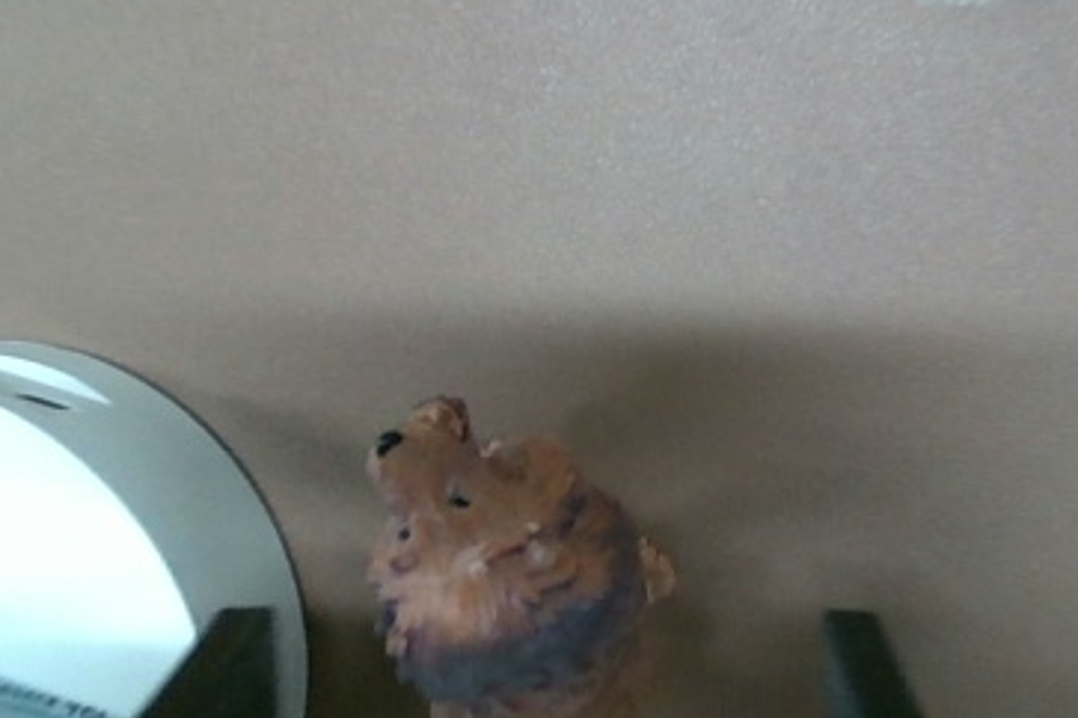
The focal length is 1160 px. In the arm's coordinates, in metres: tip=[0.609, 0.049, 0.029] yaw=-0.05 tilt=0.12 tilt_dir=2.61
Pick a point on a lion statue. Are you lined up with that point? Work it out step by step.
Lion statue: at (518, 636)
Where the gripper would land: (548, 655)
Error right in the image ≈ 0.001 m
Error up in the image ≈ 0.015 m
Image right, in the arm's axes = (cos(yaw), sin(yaw)) = (cos(-0.05), sin(-0.05)) = (0.999, -0.050)
Image up, in the arm's axes = (-sin(yaw), cos(yaw)) = (0.050, 0.999)
Move = error right × image right + error up × image up = 0.001 × (0.999, -0.050) + 0.015 × (0.050, 0.999) = (0.002, 0.015) m
Goal = tip + move = (0.609, 0.049) + (0.002, 0.015) = (0.611, 0.064) m
Length of the move = √(0.002² + 0.015²) = 0.015 m
Lined up (within 0.02 m)? 0.015 < 0.02, so yes
